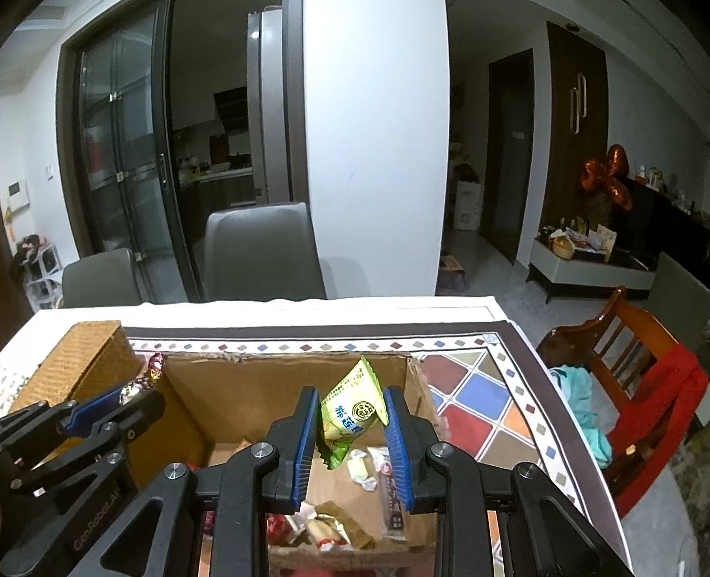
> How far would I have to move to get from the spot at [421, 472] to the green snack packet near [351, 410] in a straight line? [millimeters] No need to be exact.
Roughly 47 mm.
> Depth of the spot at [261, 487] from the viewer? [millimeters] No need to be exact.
Roughly 60 mm.
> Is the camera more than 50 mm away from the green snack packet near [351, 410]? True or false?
True.
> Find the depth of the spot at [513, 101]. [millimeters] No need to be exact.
Roughly 2162 mm.
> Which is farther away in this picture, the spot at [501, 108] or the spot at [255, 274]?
The spot at [501, 108].
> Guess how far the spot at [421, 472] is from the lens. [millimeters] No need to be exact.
Roughly 67 mm.
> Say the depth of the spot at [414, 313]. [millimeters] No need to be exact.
Roughly 548 mm.
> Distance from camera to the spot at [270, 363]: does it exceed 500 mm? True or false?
False.
